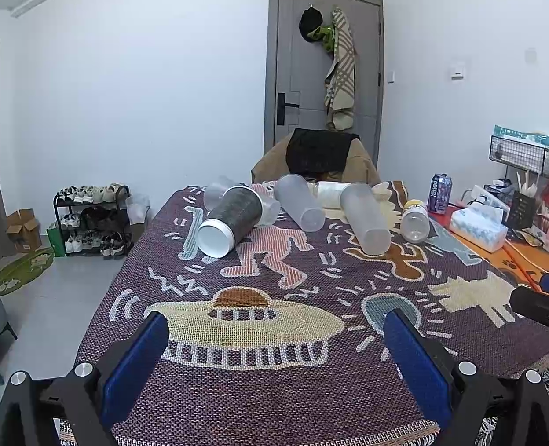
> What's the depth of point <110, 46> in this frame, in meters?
Point <110, 46> sits about 1.405 m away.
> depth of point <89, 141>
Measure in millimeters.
It's about 1651 mm away.
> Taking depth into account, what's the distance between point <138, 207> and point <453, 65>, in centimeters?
223.1 cm
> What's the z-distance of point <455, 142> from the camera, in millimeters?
1135 mm from the camera.
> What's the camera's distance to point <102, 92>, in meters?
Roughly 1.534 m from the viewpoint.
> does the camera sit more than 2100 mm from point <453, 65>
Nope.
